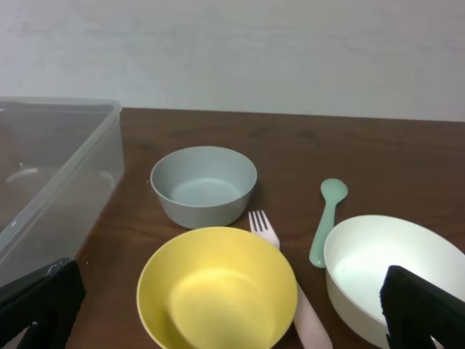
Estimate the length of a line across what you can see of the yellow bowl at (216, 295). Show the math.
True size: about 11.9 cm
Edge pixels: (138, 287), (295, 287)
Size in the image = 295 - 138 = 157 px
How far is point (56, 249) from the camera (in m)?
0.264
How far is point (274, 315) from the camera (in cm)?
25.3
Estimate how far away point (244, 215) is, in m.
0.364
